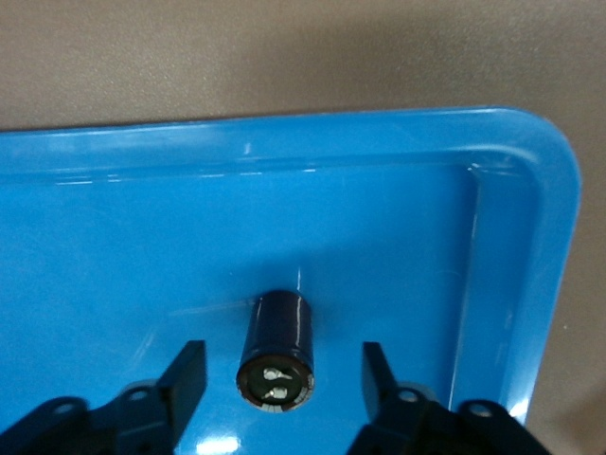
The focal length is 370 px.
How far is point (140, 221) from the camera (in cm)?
15.7
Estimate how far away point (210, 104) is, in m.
0.140
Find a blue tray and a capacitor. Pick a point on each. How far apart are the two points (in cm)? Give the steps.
Blue tray: at (143, 237), depth ≈ 16.0 cm
Capacitor: at (276, 351), depth ≈ 13.3 cm
Gap across the image ≈ 7.3 cm
Depth gap = 16.0 − 13.3 = 2.7 cm
Distance = √(gap across the image² + depth gap²) = √(7.3² + 2.7²) = 7.8 cm
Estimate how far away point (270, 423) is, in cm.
20.1
